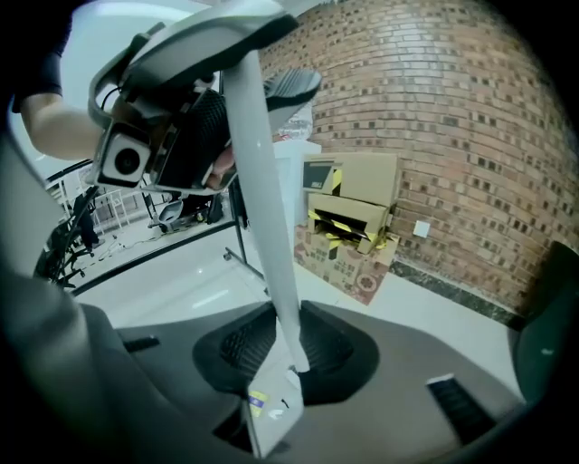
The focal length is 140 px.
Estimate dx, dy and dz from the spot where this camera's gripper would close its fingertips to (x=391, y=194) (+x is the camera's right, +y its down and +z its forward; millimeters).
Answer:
(437, -203, 379)

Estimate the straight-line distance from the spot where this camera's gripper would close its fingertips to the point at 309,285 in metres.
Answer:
0.77

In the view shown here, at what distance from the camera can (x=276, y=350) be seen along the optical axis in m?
0.47

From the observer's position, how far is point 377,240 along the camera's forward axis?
611mm

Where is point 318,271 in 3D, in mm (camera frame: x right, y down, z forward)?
(195, 265, 850)

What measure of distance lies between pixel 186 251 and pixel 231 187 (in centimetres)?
92.8

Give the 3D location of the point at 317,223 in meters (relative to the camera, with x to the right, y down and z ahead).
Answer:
(0.165, -0.039, 0.759)

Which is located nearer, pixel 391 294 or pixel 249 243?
pixel 391 294

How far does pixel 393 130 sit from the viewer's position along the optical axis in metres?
0.58

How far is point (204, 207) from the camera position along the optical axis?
1.80 metres

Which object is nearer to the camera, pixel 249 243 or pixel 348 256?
pixel 348 256

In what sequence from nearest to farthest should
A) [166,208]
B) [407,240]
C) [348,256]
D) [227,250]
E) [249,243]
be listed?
[348,256] < [407,240] < [227,250] < [249,243] < [166,208]

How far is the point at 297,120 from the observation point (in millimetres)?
759

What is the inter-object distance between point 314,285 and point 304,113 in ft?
3.66

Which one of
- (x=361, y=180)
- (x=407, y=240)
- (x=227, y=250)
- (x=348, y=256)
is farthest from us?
(x=227, y=250)

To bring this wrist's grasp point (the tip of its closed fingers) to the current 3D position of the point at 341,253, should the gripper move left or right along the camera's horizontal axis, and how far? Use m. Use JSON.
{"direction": "right", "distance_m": 0.282}

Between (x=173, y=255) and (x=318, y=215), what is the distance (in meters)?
1.33

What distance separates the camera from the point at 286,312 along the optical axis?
3.84 inches

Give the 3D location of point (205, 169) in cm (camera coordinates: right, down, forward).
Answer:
(-5.8, -4.3, 8.3)

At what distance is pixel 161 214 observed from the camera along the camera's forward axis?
1.39 m

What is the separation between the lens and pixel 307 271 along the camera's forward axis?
92.2 cm

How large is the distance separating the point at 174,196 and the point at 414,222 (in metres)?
2.51

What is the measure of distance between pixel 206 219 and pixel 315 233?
1639 mm

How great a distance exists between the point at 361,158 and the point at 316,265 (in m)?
0.65

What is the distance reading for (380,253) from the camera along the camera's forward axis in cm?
59.3

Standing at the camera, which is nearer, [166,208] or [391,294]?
[391,294]

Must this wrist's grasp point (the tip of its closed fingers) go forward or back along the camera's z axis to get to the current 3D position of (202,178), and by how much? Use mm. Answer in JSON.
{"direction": "back", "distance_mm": 20}
